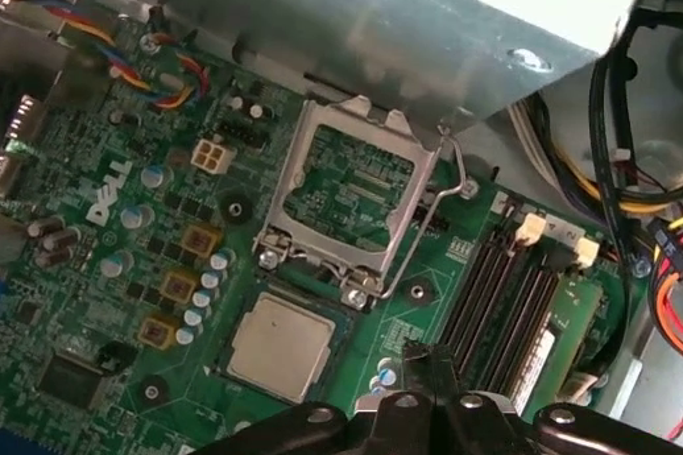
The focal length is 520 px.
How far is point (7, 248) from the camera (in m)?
0.185
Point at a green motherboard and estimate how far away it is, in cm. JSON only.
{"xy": [98, 367], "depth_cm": 19.3}
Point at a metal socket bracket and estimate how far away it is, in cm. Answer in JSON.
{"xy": [347, 116], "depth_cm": 17.3}
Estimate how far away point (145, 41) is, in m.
0.196
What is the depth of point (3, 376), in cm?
19.4
